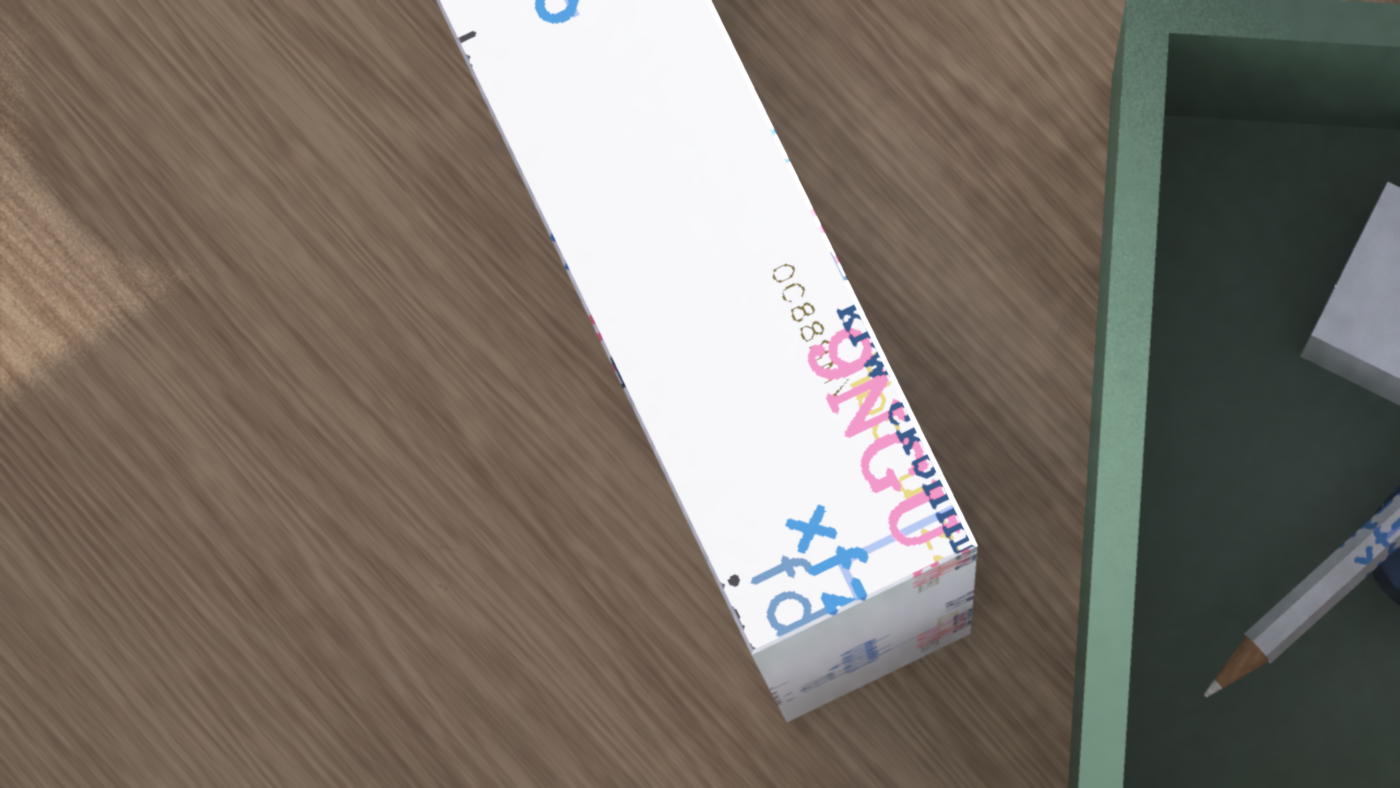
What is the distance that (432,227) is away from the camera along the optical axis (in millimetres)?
1409

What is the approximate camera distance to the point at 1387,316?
134.8 centimetres

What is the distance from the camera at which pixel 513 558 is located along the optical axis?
139.8 centimetres

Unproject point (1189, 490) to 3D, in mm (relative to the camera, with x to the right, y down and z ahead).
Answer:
(127, 25, 1389)

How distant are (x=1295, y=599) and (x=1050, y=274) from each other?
0.11 meters

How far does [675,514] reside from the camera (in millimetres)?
1397

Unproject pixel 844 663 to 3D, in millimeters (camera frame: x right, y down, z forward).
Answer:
(35, 65, 1281)

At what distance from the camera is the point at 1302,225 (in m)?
1.40

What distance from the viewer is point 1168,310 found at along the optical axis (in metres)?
1.39

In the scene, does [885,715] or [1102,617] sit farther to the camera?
[885,715]

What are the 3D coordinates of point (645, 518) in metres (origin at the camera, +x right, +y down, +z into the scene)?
(-0.014, 0.033, 1.397)

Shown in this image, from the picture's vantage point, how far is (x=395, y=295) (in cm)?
140.7

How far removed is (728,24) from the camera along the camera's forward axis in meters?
1.41

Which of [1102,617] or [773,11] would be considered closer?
[1102,617]

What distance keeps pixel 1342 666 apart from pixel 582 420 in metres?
0.21

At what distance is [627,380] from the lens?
113.7 cm

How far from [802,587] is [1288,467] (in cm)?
29.0

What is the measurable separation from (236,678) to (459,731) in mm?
60

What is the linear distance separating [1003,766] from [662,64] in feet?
1.00

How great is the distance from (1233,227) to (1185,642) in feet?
0.36
